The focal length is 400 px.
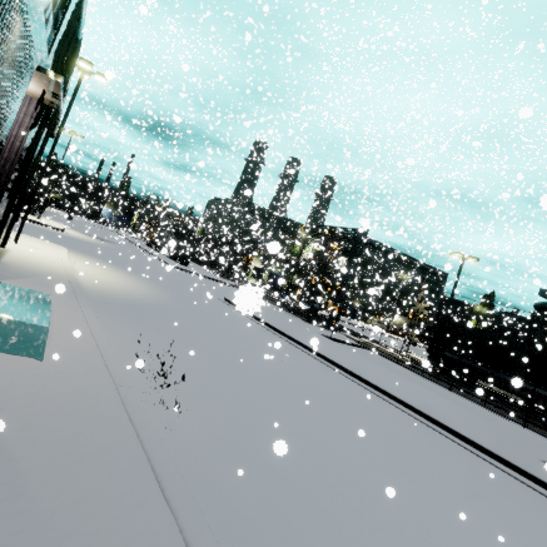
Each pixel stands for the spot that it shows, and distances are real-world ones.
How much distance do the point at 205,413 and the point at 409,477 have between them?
15.2 ft

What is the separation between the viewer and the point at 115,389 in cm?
716

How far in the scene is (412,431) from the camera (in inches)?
523

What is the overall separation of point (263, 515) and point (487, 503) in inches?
248

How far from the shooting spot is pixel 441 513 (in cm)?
815

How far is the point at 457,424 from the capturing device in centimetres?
1539

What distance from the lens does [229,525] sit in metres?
5.33

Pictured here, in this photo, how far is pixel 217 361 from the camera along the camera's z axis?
12.7 meters

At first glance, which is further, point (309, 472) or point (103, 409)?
point (309, 472)

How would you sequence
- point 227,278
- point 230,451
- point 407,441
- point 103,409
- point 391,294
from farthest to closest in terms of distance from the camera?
1. point 391,294
2. point 227,278
3. point 407,441
4. point 230,451
5. point 103,409

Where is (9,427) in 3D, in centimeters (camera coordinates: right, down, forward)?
(-326, 187, 494)

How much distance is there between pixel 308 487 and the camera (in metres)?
7.11

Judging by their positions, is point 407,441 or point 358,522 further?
point 407,441

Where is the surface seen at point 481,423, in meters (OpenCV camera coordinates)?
(8.20, 5.86, 17.40)

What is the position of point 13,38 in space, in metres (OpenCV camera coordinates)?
(-3.58, -3.23, 4.94)

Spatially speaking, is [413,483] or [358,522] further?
[413,483]

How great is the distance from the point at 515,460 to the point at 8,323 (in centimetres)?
1448

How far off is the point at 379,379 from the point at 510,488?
771 centimetres

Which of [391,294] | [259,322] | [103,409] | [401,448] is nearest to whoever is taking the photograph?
[103,409]

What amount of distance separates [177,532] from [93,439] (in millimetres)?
1769

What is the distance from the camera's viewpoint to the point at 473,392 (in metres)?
27.3

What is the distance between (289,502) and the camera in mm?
6406

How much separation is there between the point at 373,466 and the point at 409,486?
0.74m
